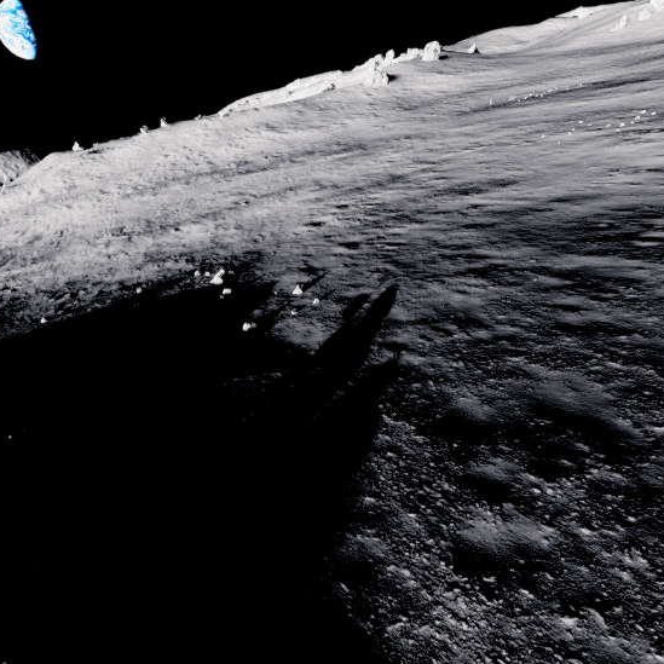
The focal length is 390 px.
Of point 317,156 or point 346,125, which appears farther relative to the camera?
point 346,125

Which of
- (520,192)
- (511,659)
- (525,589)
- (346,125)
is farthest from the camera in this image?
(346,125)

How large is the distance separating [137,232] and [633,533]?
35134 mm

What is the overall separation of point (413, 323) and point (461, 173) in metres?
18.0

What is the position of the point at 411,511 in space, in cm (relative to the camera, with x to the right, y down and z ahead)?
(100, 225, 476)

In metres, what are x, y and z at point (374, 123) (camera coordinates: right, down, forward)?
(5.44, -26.53, 50.68)

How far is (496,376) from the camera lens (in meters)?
6.99

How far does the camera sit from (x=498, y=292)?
10.1 meters

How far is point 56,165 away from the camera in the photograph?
2784 inches

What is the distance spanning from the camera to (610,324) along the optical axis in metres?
7.94

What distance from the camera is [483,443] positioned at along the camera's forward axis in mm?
5590

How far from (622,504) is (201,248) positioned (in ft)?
73.3

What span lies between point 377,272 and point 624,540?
394 inches

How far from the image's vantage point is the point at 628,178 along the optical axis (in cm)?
1676

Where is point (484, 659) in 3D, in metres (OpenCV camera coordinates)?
(1.34, 2.89, 3.29)

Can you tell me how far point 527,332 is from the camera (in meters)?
8.22

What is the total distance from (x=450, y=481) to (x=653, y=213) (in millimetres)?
13430

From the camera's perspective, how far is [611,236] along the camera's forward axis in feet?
39.3

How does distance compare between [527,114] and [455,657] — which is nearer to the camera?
[455,657]

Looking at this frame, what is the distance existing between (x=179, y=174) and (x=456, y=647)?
53.3 metres

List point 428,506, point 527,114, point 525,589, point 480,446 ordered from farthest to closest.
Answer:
point 527,114 → point 480,446 → point 428,506 → point 525,589

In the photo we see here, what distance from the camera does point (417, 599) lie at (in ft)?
12.5

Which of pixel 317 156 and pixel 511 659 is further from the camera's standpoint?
pixel 317 156
